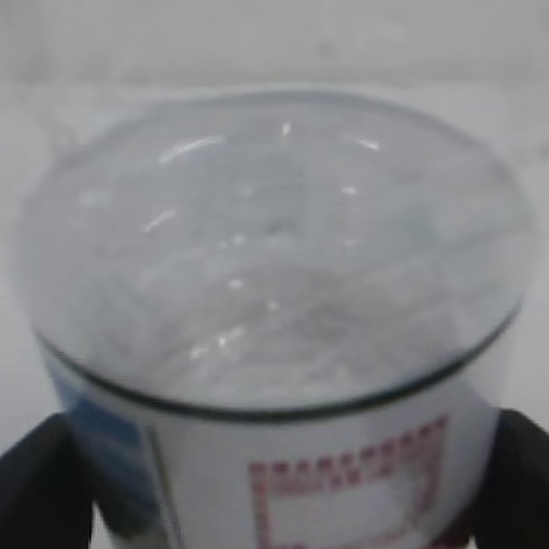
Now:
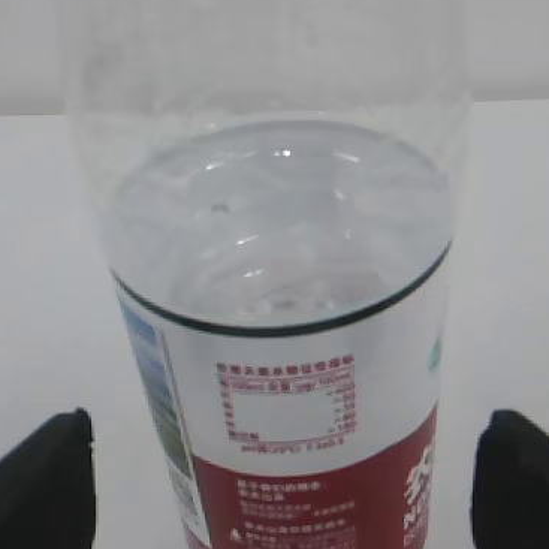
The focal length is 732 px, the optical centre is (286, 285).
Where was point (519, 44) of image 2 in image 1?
[511, 16]
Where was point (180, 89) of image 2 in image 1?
[133, 59]
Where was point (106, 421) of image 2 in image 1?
hidden
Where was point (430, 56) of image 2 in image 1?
[412, 27]
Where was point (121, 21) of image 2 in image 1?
out of view
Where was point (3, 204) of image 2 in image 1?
out of view
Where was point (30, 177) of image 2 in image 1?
out of view
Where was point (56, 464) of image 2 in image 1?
on the gripper
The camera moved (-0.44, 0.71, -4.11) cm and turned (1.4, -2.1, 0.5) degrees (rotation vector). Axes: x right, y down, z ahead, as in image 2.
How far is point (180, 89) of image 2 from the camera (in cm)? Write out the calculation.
Match in image 1: (133, 59)
Lens distortion: small
With the camera's turn undone = (133, 59) rotated by (-1.4, 2.1, -0.5) degrees = (160, 81)
Parallax in x = 160 − 180 = -20 px
Pixels from centre = 160 − 286 = -126 px
Depth = (focal length × move right − pixels from centre × move ahead) ÷ parallax = (732 × (-0.44) − (-126) × (-4.11)) ÷ (-20) = (-322.08 − 517.86) ÷ (-20) = -839.94 ÷ (-20) = 42.0 cm
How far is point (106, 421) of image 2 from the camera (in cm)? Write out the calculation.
Match in image 1: hidden, so can't triangulate
Depth by eye ≈ 25.8 cm
